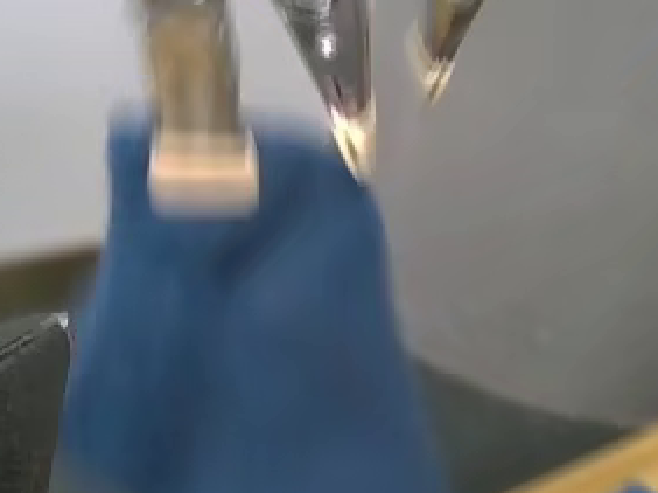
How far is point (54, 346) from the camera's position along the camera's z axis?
0.10 metres

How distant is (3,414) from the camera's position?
8.1 cm

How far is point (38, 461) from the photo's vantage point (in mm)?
91

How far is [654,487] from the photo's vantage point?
1.181 ft
